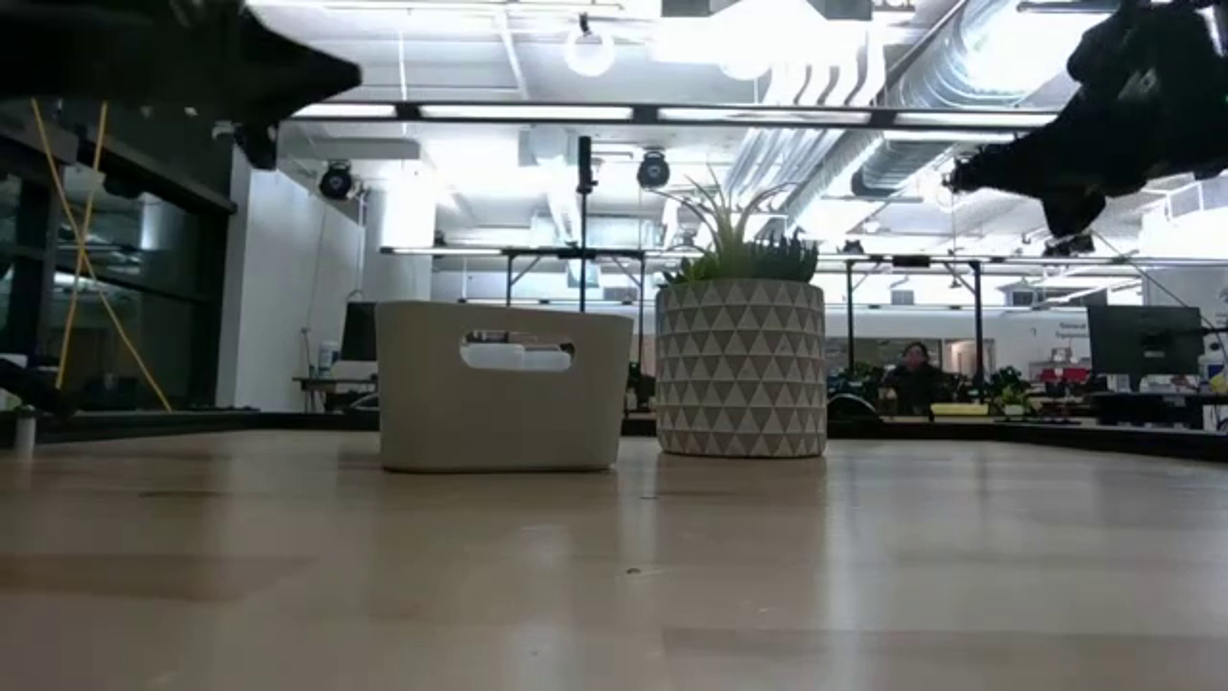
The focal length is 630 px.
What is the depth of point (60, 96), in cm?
39.5
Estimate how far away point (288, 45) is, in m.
0.405
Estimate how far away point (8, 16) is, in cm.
36.6
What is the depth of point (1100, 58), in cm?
41.5
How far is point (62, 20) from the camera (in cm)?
37.0
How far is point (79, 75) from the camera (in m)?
0.381
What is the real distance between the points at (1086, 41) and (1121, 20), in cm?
2.2
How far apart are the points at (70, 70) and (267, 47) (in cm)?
11.1
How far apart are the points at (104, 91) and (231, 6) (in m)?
0.098
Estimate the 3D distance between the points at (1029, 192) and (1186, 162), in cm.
8.1
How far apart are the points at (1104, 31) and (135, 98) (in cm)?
62.0
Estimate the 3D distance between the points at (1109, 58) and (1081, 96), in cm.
4.8
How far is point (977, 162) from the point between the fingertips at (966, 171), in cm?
0.9
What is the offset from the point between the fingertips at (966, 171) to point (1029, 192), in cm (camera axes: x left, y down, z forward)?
-4.0, 1.6, -0.5
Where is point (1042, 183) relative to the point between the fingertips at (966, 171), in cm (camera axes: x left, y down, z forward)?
-4.5, 1.1, -1.2
